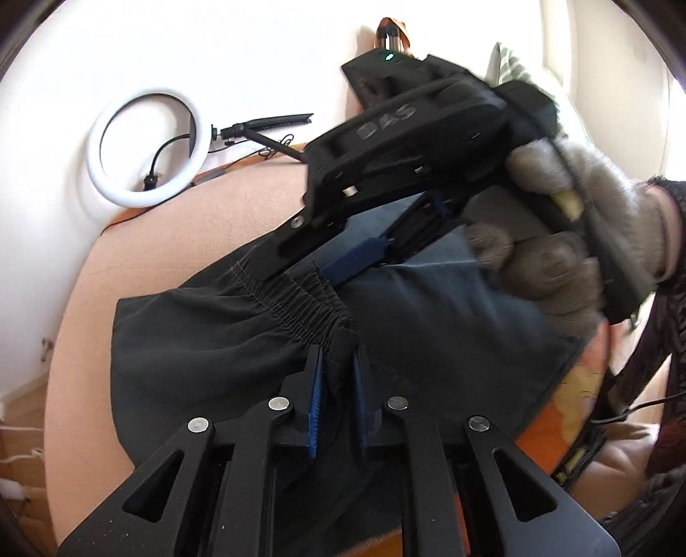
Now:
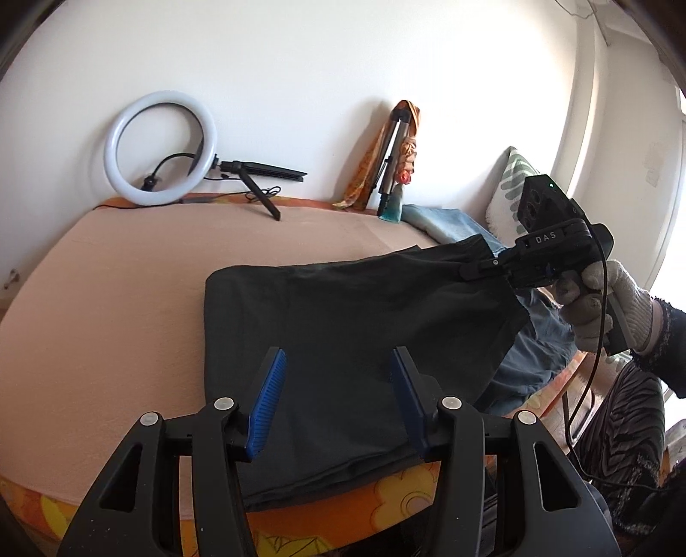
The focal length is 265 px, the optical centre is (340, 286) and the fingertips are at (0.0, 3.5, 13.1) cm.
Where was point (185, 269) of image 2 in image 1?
[222, 249]
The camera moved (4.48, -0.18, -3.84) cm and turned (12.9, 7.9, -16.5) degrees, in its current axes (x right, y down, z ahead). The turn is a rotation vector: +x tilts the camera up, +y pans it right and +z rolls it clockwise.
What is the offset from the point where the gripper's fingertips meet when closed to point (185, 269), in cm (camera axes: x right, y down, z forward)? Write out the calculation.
Same point in image 1: (222, 249)
Lens distortion: too large to triangulate
Depth by eye ≈ 29.0 cm
Right of the camera ≈ -19.3 cm
Down from the camera ≈ -2.1 cm
From the fingertips = (right, down, depth) − fingertips = (-19.3, -2.1, 29.0) − (0.0, 3.5, 13.1) = (-19.3, -5.6, 15.9) cm
Between the fingers? no
